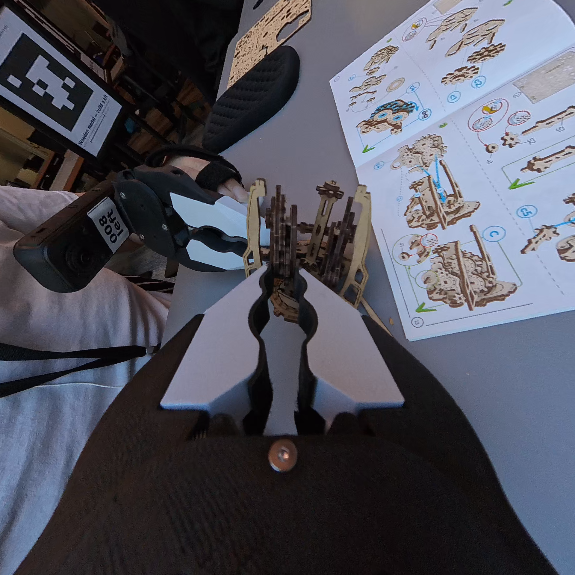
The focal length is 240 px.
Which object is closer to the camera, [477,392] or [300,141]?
[477,392]

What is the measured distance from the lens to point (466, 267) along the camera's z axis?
140mm

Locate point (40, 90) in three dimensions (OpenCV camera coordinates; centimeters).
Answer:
(-64.2, -51.4, 62.8)

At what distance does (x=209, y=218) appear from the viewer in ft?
0.607

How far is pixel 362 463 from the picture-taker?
4.9 centimetres

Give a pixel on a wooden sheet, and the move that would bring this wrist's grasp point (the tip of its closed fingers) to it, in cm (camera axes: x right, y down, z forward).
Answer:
[267,34], offset (-3.4, -44.1, 28.0)

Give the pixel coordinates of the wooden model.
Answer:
(311, 236)

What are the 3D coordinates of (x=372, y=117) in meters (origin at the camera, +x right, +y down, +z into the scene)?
(0.075, -0.150, 0.214)

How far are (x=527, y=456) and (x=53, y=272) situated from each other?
10.92 inches

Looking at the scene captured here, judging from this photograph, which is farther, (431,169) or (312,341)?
(431,169)

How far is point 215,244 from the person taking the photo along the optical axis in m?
0.207

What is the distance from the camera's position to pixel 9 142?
131.14 inches

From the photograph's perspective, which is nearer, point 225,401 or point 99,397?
point 225,401

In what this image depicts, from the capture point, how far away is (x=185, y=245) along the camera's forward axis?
0.225 meters

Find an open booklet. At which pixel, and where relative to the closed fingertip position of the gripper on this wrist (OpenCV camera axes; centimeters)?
(466,155), offset (12.0, -7.4, 0.6)

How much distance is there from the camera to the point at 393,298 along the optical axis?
0.516 feet

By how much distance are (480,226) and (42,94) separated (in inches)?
39.99

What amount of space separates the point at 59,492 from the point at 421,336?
30.8 centimetres

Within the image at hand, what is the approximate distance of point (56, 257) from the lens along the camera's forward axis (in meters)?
0.159
